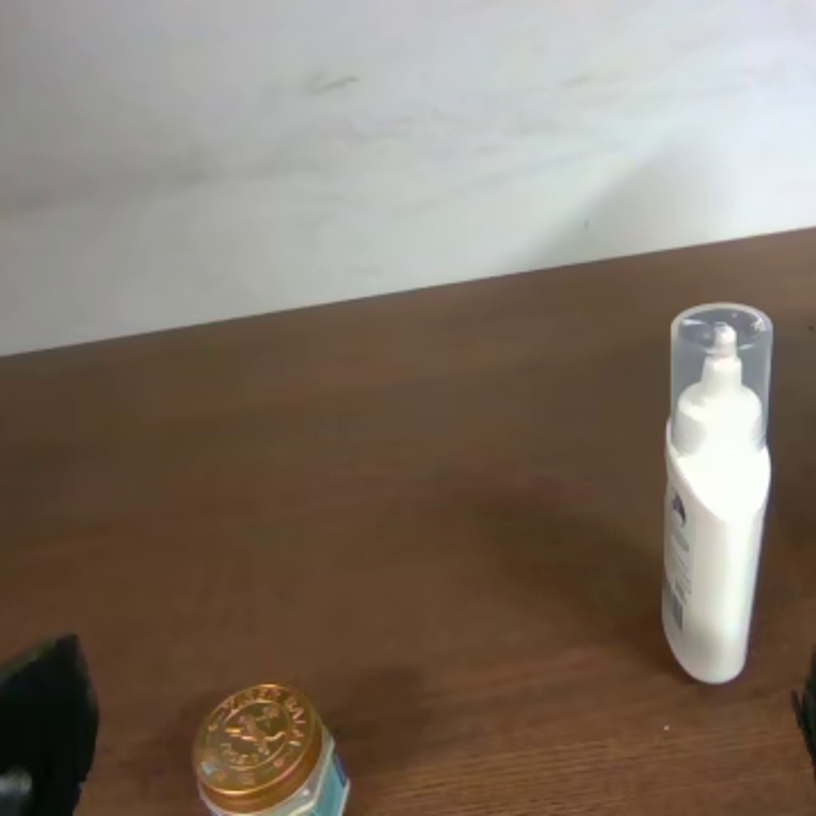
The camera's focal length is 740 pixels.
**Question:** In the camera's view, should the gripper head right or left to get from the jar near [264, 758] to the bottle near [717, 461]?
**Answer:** right

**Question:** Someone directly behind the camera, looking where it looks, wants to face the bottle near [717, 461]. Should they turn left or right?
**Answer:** right

